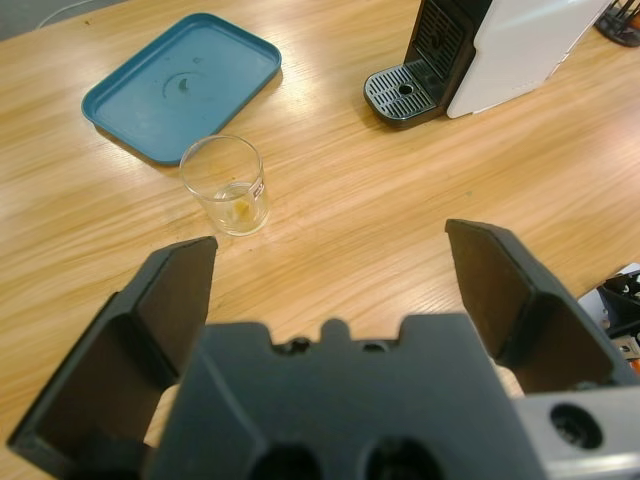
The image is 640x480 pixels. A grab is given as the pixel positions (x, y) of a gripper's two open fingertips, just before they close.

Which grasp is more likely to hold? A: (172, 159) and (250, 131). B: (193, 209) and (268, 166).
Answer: B

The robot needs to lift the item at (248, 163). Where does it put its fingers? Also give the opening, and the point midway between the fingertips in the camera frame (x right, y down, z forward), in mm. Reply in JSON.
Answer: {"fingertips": [[182, 193], [267, 162]], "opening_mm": 90, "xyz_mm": [-102, -83, 300]}

